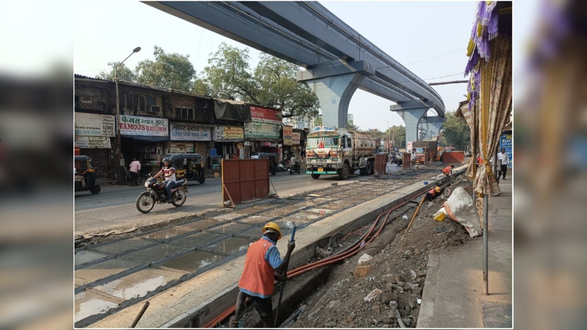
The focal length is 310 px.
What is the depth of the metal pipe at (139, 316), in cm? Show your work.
Opposite edges: (149, 301), (131, 328)
Real span ≈ 30.9 cm
Span in the image = √((149 - 131)² + (328 - 301)²) = 32 px
Distance = focal length · real span / span in the image = 310 · 30.9 / 32 = 299.3 cm
